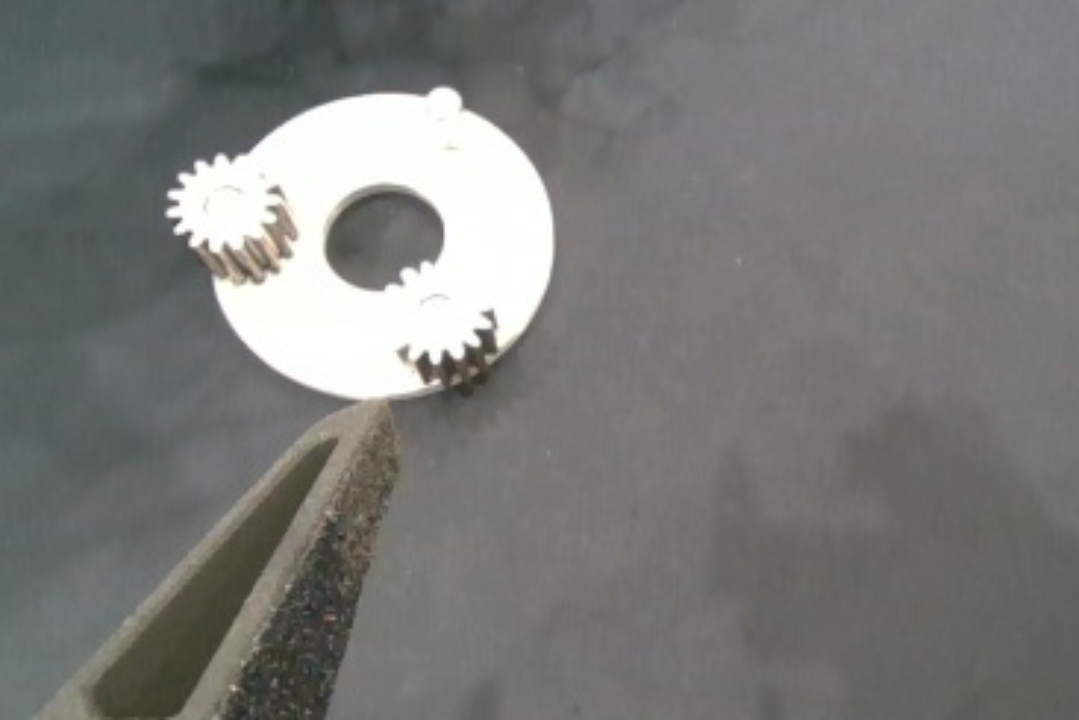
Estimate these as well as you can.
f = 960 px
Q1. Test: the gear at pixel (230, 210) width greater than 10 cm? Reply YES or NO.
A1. NO

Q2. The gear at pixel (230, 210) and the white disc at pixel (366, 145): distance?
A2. Taking depth into account, the gear at pixel (230, 210) and the white disc at pixel (366, 145) are 6.2 cm apart.

